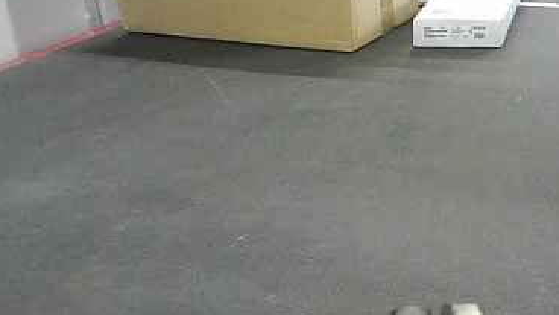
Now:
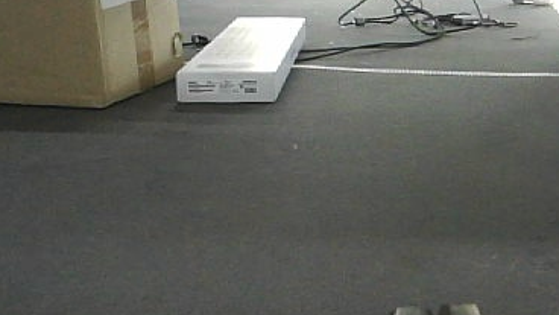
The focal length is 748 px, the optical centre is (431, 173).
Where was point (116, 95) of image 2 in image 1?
[362, 39]
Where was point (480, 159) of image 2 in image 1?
out of view
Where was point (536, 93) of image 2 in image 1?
out of view
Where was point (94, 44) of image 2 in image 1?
out of view
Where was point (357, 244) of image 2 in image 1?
out of view
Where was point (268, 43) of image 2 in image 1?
out of view
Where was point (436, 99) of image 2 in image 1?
out of view
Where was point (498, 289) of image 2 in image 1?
out of view
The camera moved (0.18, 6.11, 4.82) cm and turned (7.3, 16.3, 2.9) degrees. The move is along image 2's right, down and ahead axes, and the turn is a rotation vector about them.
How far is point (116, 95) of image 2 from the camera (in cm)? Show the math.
Same point in image 1: (362, 39)
Lens distortion: small
Corrected for the turn = (362, 39) rotated by (-7.3, -16.3, -2.9) degrees = (133, 140)
Disparity in y = 140 - 95 = 45 px
Pixels from centre = 140 - 173 = -33 px
Depth = (focal length * move down - pixels from centre * move ahead) / disparity = (748 * 6.11 - (-33) * 4.82) / 45 = (4570.28 - (-159.06)) / 45 = 4729.34 / 45 = 105.1 cm
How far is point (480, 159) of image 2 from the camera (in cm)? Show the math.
Same point in image 1: out of view, so can't triangulate
Depth by eye ~ 85.9 cm
